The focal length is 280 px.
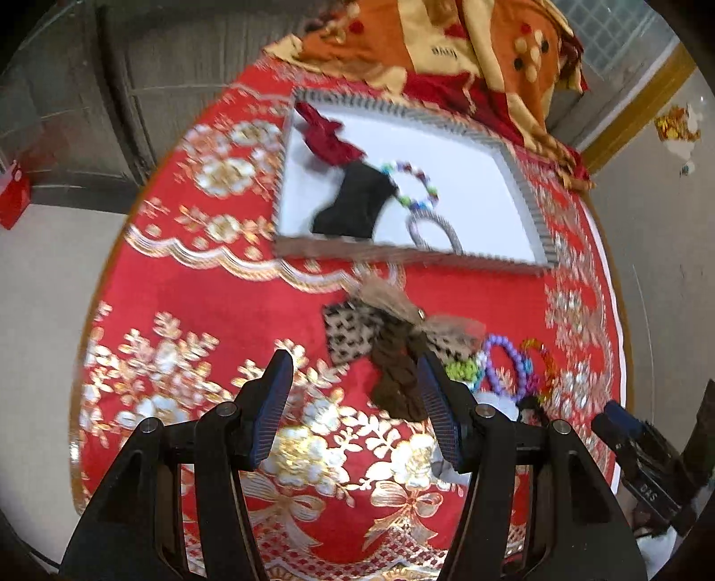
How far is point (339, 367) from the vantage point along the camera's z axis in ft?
0.678

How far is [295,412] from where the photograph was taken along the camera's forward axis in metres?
0.187

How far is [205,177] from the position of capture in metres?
0.233

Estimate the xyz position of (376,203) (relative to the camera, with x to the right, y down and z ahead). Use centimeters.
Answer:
(2.2, -8.3, 24.9)

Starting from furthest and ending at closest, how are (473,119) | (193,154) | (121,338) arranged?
(473,119)
(193,154)
(121,338)

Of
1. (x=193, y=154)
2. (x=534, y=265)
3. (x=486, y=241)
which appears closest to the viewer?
(x=193, y=154)

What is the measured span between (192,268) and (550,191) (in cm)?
59.1

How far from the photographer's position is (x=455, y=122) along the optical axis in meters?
0.325

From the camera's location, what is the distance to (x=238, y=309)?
0.202 metres

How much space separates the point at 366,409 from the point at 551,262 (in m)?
0.288

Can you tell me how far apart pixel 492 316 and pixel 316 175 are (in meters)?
0.235

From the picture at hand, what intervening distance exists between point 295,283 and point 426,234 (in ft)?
0.464

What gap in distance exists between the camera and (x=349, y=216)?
0.207 metres

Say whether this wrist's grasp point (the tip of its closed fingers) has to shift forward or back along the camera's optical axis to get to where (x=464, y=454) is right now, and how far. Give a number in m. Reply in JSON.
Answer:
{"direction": "back", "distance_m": 0.068}

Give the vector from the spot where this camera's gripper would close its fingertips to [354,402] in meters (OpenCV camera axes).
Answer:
(0.001, 0.050, 0.069)

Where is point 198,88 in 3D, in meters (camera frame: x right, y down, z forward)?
(-0.506, -0.664, 0.606)

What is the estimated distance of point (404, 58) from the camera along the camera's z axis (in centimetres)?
37.0

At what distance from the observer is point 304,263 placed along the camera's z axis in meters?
0.229

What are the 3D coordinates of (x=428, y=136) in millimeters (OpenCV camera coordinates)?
(108, -224, 342)

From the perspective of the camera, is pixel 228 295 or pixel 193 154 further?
pixel 193 154

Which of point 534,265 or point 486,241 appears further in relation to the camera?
point 486,241

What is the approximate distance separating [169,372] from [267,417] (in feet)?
0.474

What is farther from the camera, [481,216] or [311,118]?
[481,216]

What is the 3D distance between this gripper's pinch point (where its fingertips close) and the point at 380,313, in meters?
0.086

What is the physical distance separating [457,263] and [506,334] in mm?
98

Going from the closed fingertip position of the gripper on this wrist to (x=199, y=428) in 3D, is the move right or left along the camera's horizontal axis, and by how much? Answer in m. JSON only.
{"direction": "left", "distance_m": 0.046}

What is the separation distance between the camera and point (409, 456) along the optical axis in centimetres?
19.3
